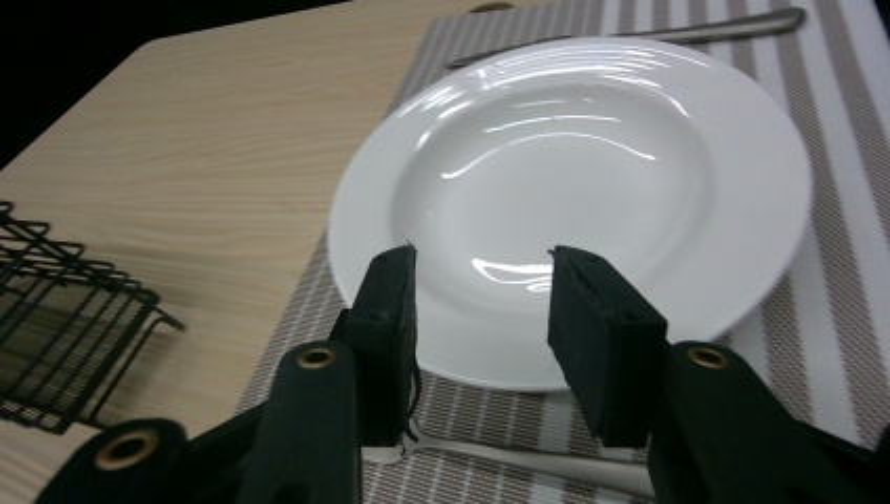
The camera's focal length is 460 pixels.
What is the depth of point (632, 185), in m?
0.23
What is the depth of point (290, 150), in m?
0.36
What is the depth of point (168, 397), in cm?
24.7
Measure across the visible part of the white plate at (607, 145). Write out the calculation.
True size ≈ 20.4 cm
Edge pixels: (338, 286), (796, 133)
Apparent size = √((796 - 338)² + (286 - 133)²) = 483 px
